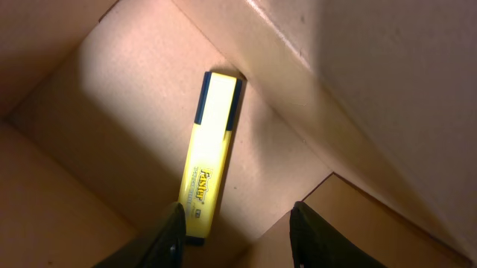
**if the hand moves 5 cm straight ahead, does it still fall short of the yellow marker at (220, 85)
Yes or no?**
Yes.

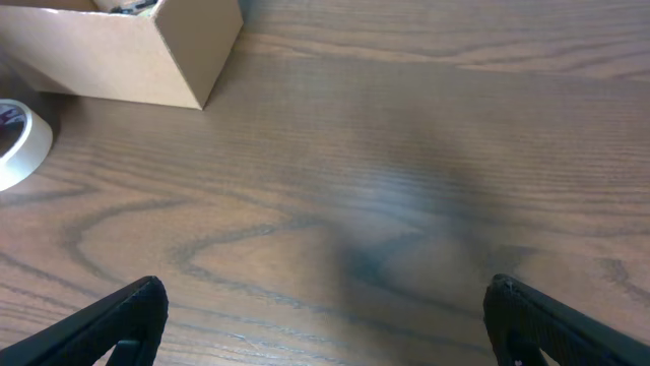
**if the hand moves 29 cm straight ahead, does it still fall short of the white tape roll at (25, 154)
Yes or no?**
No.

